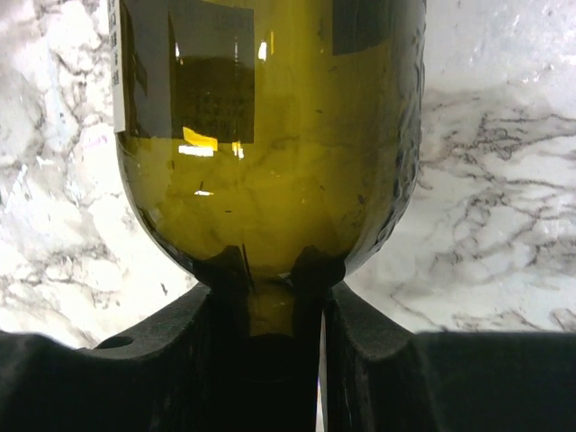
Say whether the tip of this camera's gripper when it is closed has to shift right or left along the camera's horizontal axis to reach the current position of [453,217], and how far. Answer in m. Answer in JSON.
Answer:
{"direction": "right", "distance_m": 0.079}

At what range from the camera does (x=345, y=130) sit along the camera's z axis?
0.073m

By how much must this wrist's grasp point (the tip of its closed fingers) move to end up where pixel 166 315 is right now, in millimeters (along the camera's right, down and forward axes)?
(-25, 4, -57)

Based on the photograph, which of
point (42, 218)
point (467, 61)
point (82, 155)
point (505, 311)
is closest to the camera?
point (467, 61)

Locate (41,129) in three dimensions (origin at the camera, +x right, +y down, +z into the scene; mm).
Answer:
(-172, -61, 273)

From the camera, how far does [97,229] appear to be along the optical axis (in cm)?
27.9

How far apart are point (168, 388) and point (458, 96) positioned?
15.4 centimetres

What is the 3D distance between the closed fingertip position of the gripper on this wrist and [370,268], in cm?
7.0

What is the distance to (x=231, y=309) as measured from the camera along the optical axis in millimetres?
97

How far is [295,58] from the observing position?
0.067 m

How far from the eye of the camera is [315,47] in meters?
0.067

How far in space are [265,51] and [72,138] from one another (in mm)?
243

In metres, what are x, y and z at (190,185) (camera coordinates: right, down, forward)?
(-0.019, -0.006, 0.076)

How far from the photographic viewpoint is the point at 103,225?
0.276 meters

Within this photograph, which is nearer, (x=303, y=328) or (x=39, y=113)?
(x=303, y=328)

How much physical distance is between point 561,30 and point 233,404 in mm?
170

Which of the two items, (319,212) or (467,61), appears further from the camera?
(467,61)

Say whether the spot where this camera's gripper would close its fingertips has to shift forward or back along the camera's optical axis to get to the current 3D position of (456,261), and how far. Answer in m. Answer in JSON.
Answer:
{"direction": "forward", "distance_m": 0.032}

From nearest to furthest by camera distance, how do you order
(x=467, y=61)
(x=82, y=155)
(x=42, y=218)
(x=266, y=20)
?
(x=266, y=20) < (x=467, y=61) < (x=82, y=155) < (x=42, y=218)

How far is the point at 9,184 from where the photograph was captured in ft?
1.008

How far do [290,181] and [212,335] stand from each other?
51 millimetres

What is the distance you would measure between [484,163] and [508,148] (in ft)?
0.035

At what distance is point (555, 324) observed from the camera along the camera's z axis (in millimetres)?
170

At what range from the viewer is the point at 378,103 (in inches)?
2.92

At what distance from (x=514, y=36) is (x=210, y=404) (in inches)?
6.52

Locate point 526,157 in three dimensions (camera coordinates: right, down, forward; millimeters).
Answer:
(98, -24, 158)

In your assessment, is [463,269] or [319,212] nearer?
[319,212]
